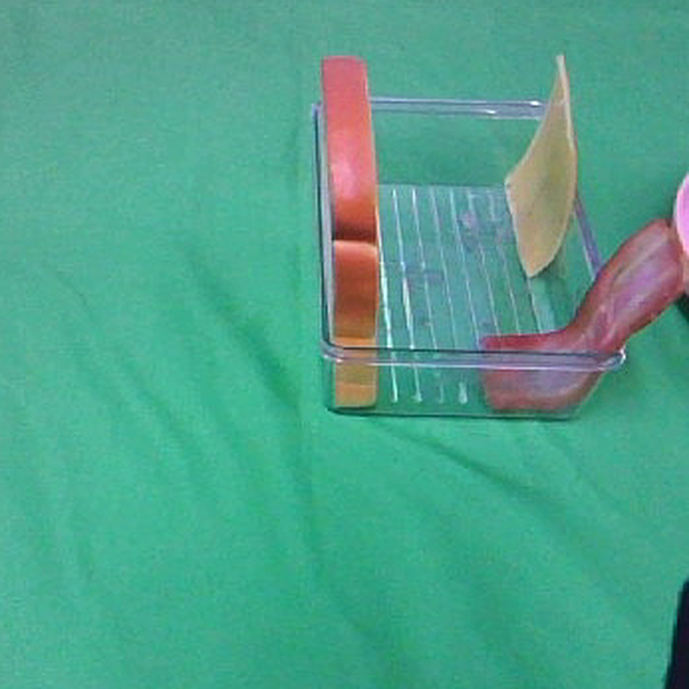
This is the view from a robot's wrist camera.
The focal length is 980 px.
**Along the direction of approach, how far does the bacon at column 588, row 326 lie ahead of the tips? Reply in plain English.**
Around 31.8cm forward.

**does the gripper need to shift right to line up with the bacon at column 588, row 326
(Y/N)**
Y

